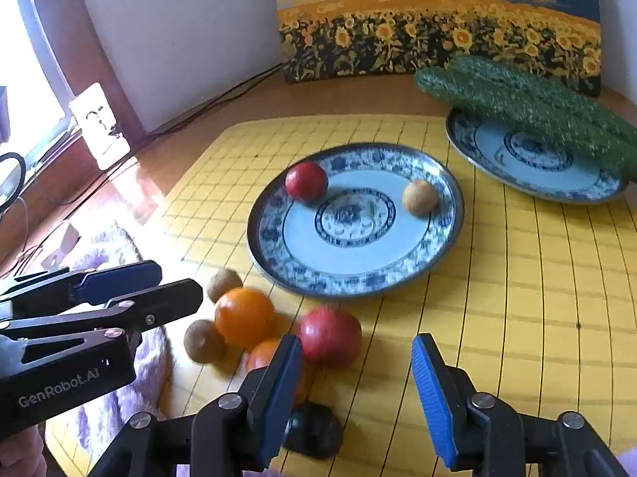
Query: If a list named the fruit plate at (357,242) as the compact one and the red fruit at (306,181) as the bulky one, would the list contain an error?
1. yes
2. no
Result: 1.
Query: Which would be harder to squeeze onto a nearly full shelf, the red fruit at (306,181) or the fruit plate at (357,242)?
1. the fruit plate
2. the red fruit
Result: 1.
